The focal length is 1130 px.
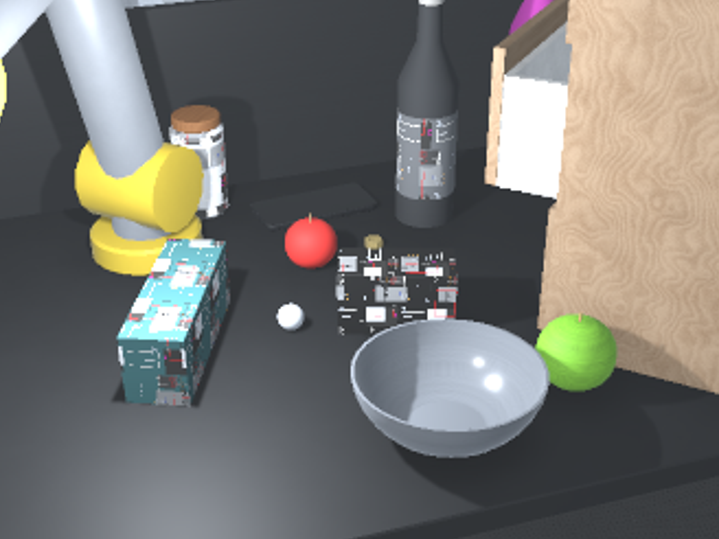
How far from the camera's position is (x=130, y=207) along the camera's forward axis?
4.403 ft

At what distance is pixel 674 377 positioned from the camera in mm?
1179

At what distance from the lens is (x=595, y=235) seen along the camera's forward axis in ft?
3.77

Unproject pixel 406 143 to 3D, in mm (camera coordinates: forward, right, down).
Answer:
(1439, 59, -158)

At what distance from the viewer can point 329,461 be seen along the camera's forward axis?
106.8 cm

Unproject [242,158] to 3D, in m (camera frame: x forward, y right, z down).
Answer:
(1.824, -0.188, -0.177)

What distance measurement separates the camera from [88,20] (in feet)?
3.93

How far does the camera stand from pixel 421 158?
143.8 cm

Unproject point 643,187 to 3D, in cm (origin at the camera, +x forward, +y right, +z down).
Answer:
(110.2, 27.2, -7.8)

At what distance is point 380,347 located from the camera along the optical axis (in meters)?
1.14

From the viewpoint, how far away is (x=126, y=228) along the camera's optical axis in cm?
137.8

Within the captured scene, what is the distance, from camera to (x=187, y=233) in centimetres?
139.9
